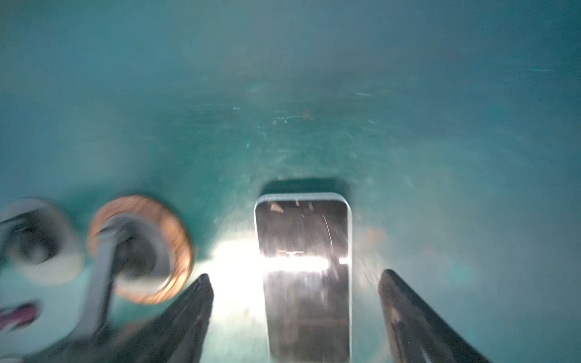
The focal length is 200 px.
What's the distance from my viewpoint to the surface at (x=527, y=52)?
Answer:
0.125 metres
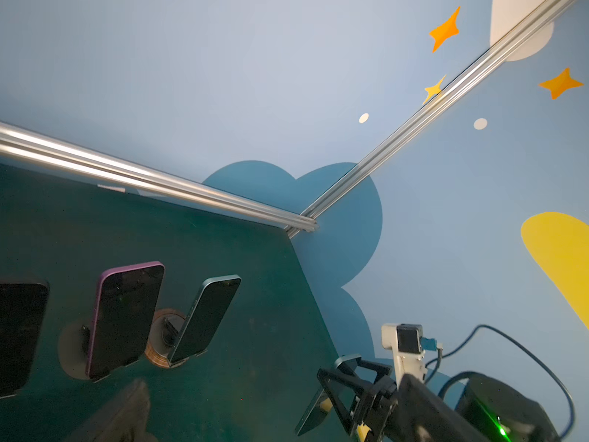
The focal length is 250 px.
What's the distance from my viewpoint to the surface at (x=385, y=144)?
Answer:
0.753 metres
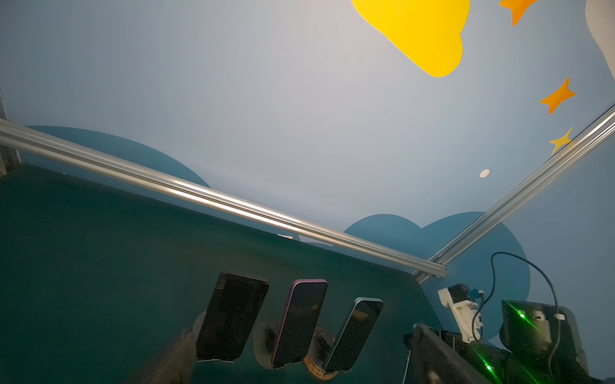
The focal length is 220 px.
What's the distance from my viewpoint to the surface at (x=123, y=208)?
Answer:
0.460 metres
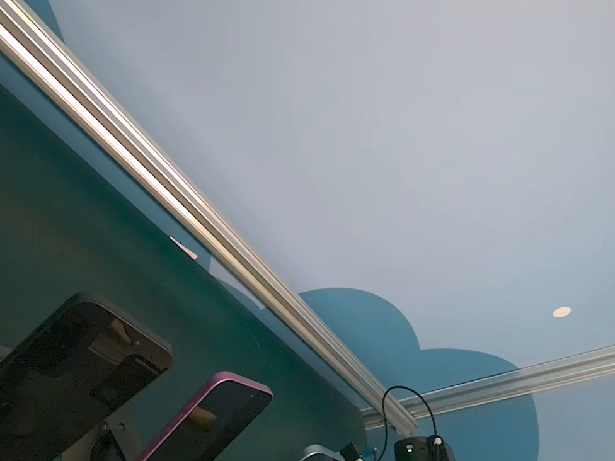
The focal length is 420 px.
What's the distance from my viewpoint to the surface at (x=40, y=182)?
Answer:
0.407 metres
